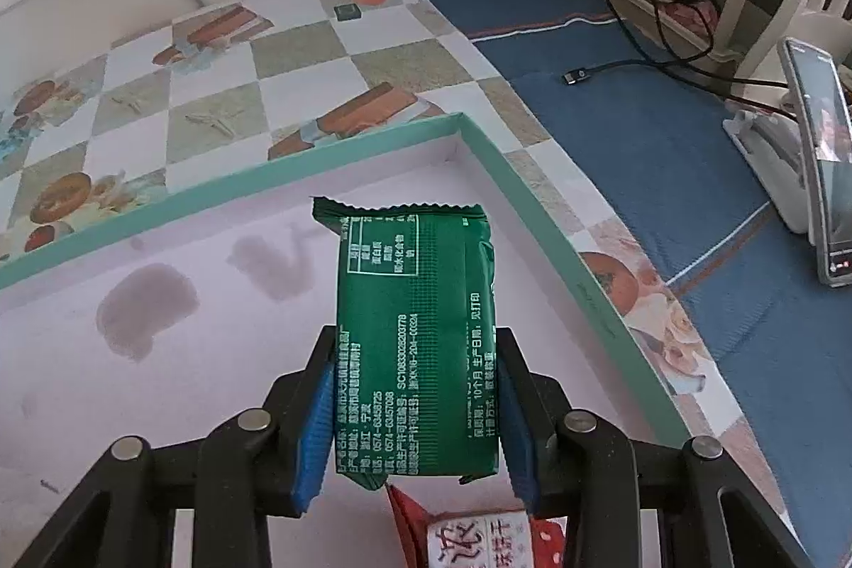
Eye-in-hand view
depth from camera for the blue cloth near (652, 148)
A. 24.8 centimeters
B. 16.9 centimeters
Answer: A
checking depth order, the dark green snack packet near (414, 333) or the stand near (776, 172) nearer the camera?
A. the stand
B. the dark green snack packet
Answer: B
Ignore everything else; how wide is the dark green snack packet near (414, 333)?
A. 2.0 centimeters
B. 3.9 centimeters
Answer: B
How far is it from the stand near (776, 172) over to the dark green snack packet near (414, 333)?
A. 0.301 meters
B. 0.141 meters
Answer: A
